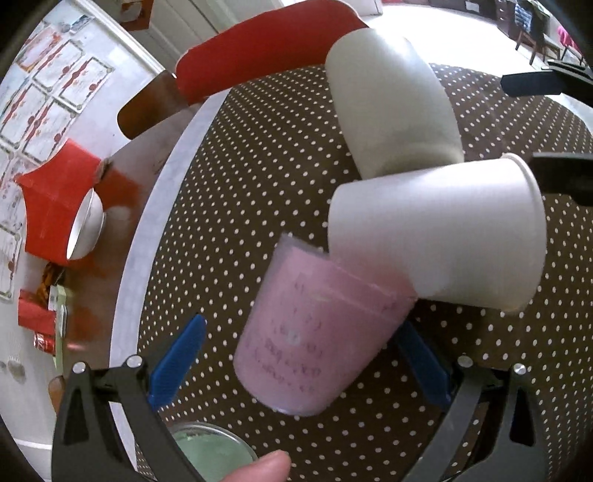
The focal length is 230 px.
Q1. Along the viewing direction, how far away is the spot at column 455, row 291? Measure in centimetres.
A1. That's 7.4 cm.

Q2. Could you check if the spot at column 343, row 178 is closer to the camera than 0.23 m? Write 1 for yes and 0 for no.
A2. 1

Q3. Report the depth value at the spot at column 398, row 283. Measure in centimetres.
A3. Estimated at 8.5 cm.

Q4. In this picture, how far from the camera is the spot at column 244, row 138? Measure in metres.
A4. I'd say 0.225 m.

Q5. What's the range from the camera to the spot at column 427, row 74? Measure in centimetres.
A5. I'd estimate 8.7 cm.

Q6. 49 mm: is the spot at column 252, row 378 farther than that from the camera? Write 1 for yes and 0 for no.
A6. 1

